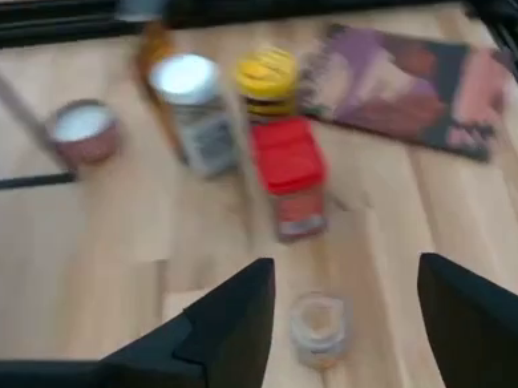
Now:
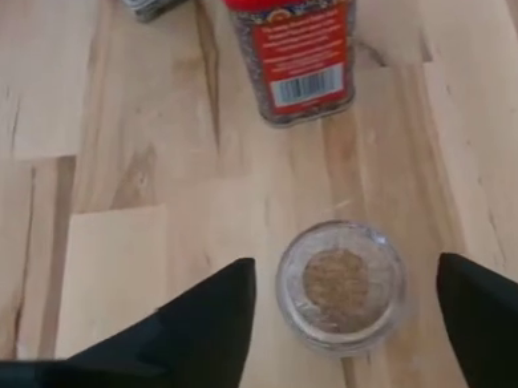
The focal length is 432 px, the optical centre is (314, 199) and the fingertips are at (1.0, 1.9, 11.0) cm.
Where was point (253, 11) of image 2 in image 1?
[277, 194]
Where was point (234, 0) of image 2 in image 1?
[269, 192]
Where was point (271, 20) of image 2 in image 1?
[285, 198]
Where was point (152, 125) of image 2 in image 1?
[211, 243]
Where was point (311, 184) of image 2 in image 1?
[303, 276]
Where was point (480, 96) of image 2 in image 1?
[397, 229]
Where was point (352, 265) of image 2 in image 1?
[326, 310]
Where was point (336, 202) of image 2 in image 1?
[317, 286]
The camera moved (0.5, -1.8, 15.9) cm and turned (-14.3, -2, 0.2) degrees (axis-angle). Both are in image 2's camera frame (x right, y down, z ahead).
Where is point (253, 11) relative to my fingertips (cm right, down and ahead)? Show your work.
Same point in image 1: (277, 194)
Lens distortion: small
With the camera's turn undone = (277, 194) rotated by (14.3, 2, -0.2) degrees = (291, 84)
Shift in y = 84 - 11 = 73 px
Pixels from centre = 84 - 199 = -115 px
Depth = (focal length * move down - pixels from centre * move ahead) / shift = (432 * (-1.8) - (-115) * 15.9) / 73 = (-777.6 - (-1828.5)) / 73 = 1050.9 / 73 = 14.4 cm
Right of the camera = (x - centre x) * depth / focal length = (253 - 314) * 14.4 / 432 = -2.0 cm
Down from the camera = (y - centre y) * depth / focal length = (11 - 199) * 14.4 / 432 = -6.3 cm
From the fingertips = (right, down, depth) - fingertips = (-2.0, -6.3, 14.4) - (1.0, 1.9, 11.0) = (-3.0, -8.2, 3.4) cm
Between the fingers? no
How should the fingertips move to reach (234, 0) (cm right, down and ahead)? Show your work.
Same point in image 1: (269, 192)
Lens distortion: small
With the camera's turn undone = (269, 192) rotated by (14.3, 2, -0.2) degrees = (283, 82)
Shift in y = 82 - 0 = 82 px
Pixels from centre = 82 - 199 = -117 px
Depth = (focal length * move down - pixels from centre * move ahead) / shift = (432 * (-1.8) - (-117) * 15.9) / 82 = (-777.6 - (-1860.3)) / 82 = 1082.7 / 82 = 13.2 cm
Right of the camera = (x - centre x) * depth / focal length = (234 - 314) * 13.2 / 432 = -2.4 cm
Down from the camera = (y - centre y) * depth / focal length = (0 - 199) * 13.2 / 432 = -6.1 cm
From the fingertips = (right, down, depth) - fingertips = (-2.4, -6.1, 13.2) - (1.0, 1.9, 11.0) = (-3.4, -8.0, 2.2) cm
Between the fingers? no
